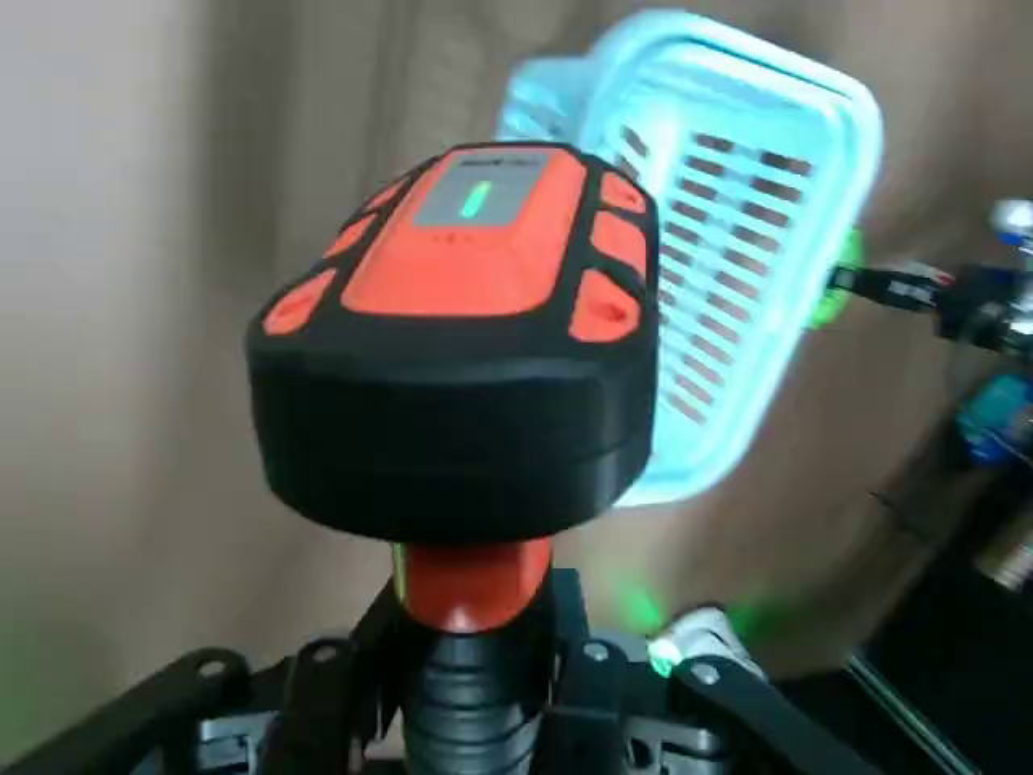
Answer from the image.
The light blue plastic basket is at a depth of 0.475 m.
